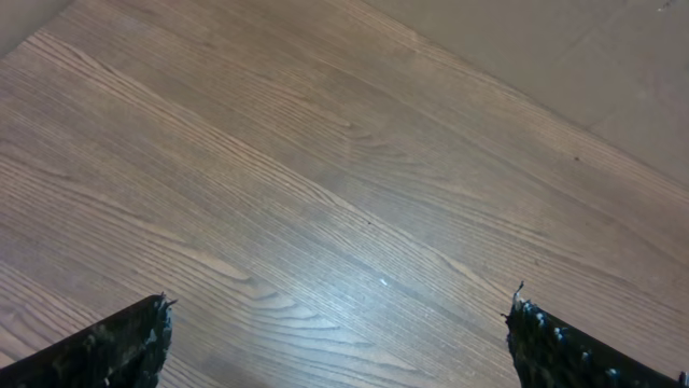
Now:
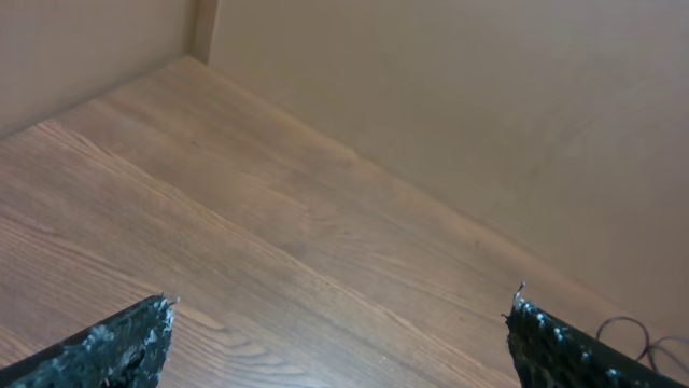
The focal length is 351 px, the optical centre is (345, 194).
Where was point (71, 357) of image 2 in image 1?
on the gripper
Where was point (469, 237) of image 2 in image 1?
[566, 152]
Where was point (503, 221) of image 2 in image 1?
[621, 128]
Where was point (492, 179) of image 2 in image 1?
[619, 71]
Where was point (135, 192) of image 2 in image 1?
[143, 119]
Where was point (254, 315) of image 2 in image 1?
[282, 263]
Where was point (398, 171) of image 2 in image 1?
[477, 60]
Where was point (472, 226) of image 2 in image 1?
[572, 135]
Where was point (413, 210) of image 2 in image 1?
[492, 117]
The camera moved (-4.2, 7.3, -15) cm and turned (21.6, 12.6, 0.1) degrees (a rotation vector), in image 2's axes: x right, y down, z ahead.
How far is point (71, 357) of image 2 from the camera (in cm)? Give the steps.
Match in image 1: it moves with the camera, so can't triangulate
Depth by eye ≈ 6.2 cm
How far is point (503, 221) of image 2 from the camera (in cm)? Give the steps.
Match in image 1: (621, 128)
Lens distortion: small
Without the rotation = (621, 128) rotated by (-21.6, -12.6, -0.1) degrees = (513, 262)
Parallax in y = 262 - 221 = 41 px
Pixels from centre = 262 - 194 = 68 px
Depth = (focal length × move down - pixels from centre × move ahead) / parallax = (351 × 7.3 - 68 × (-15)) / 41 = (2562.3 - (-1020)) / 41 = 3582.3 / 41 = 87.4 cm
